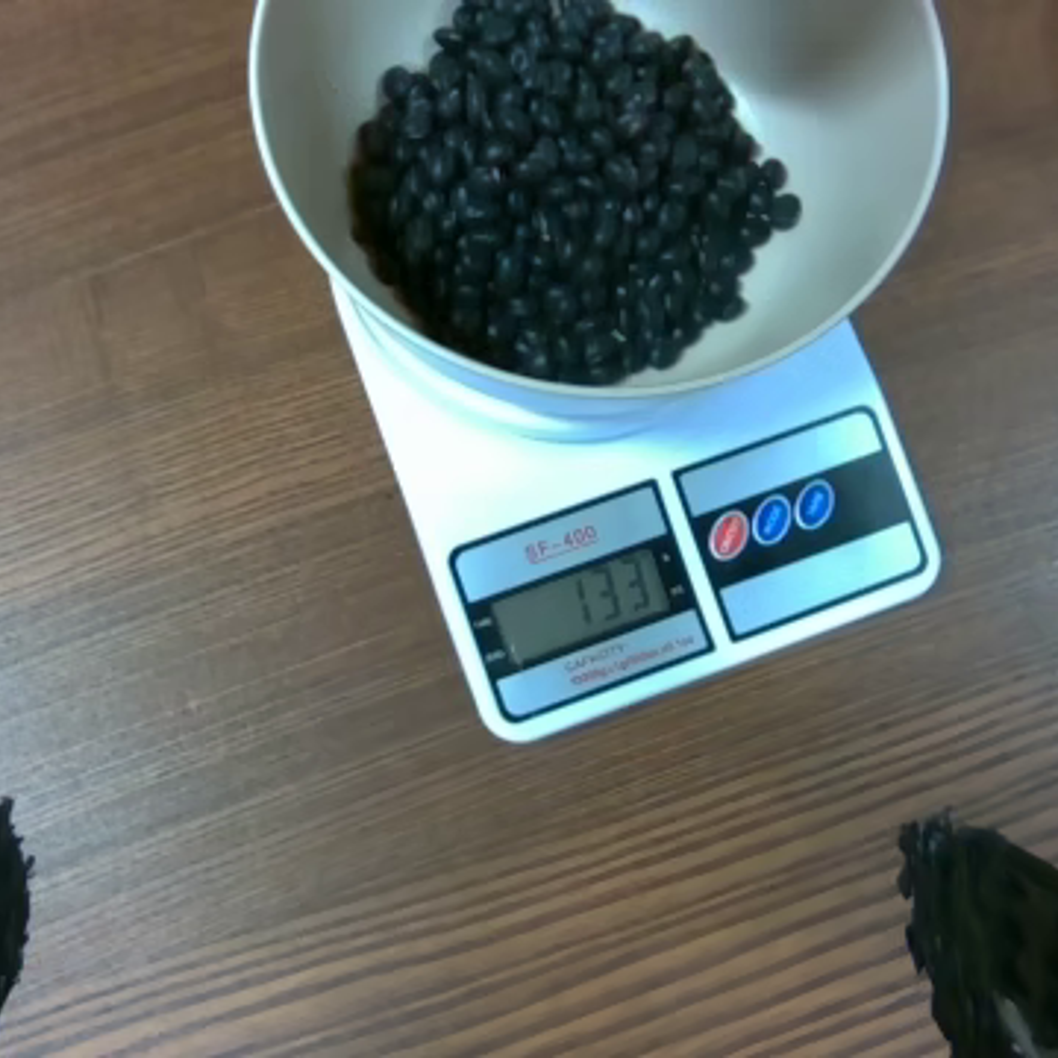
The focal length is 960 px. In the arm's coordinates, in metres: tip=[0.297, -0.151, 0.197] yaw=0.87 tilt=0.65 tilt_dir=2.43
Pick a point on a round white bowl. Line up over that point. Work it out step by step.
Round white bowl: pixel (830, 63)
Spot straight below the gripper: (482, 769)
Gap right in the image ≈ 0.095 m
Gap up in the image ≈ 0.195 m
Image right, in the arm's axes = (cos(yaw), sin(yaw)) = (cos(0.87), sin(0.87)) = (0.645, 0.764)
Image up, in the arm's axes = (-sin(yaw), cos(yaw)) = (-0.764, 0.645)
Move = gap right · image right + gap up · image up = 0.095 · (0.645, 0.764) + 0.195 · (-0.764, 0.645) = (-0.088, 0.198) m
Goal = tip + move = (0.297, -0.151) + (-0.088, 0.198) = (0.209, 0.047) m
Length of the move = √((-0.088)² + 0.198²) = 0.217 m
Lined up before the move (within 0.02 m)? 0.217 ≥ 0.02, so no
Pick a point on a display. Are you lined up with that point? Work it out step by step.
Display: pixel (556, 615)
Spot straight below the gripper: (482, 769)
Gap right in the image ≈ 0.022 m
Gap up in the image ≈ 0.046 m
Image right, in the arm's axes = (cos(yaw), sin(yaw)) = (cos(0.87), sin(0.87)) = (0.645, 0.764)
Image up, in the arm's axes = (-sin(yaw), cos(yaw)) = (-0.764, 0.645)
Move = gap right · image right + gap up · image up = 0.022 · (0.645, 0.764) + 0.046 · (-0.764, 0.645) = (-0.021, 0.046) m
Goal = tip + move = (0.297, -0.151) + (-0.021, 0.046) = (0.276, -0.105) m
Length of the move = √((-0.021)² + 0.046²) = 0.051 m
Lined up (within 0.02 m)? 0.051 ≥ 0.02, so no
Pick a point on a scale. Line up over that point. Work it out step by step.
Scale: pixel (674, 539)
Spot straight below the gripper: (482, 769)
Gap right in the image ≈ 0.058 m
Gap up in the image ≈ 0.070 m
Image right, in the arm's axes = (cos(yaw), sin(yaw)) = (cos(0.87), sin(0.87)) = (0.645, 0.764)
Image up, in the arm's axes = (-sin(yaw), cos(yaw)) = (-0.764, 0.645)
Move = gap right · image right + gap up · image up = 0.058 · (0.645, 0.764) + 0.070 · (-0.764, 0.645) = (-0.016, 0.089) m
Goal = tip + move = (0.297, -0.151) + (-0.016, 0.089) = (0.281, -0.062) m
Length of the move = √((-0.016)² + 0.089²) = 0.090 m
Lined up before the move (within 0.02 m)? 0.090 ≥ 0.02, so no
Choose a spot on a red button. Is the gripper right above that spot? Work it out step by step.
Red button: pixel (733, 527)
Spot straight below the gripper: (482, 769)
Gap right in the image ≈ 0.077 m
Gap up in the image ≈ 0.074 m
Image right, in the arm's axes = (cos(yaw), sin(yaw)) = (cos(0.87), sin(0.87)) = (0.645, 0.764)
Image up, in the arm's axes = (-sin(yaw), cos(yaw)) = (-0.764, 0.645)
Move = gap right · image right + gap up · image up = 0.077 · (0.645, 0.764) + 0.074 · (-0.764, 0.645) = (-0.007, 0.107) m
Goal = tip + move = (0.297, -0.151) + (-0.007, 0.107) = (0.290, -0.044) m
Length of the move = √((-0.007)² + 0.107²) = 0.107 m
Lined up (within 0.02 m)? 0.107 ≥ 0.02, so no
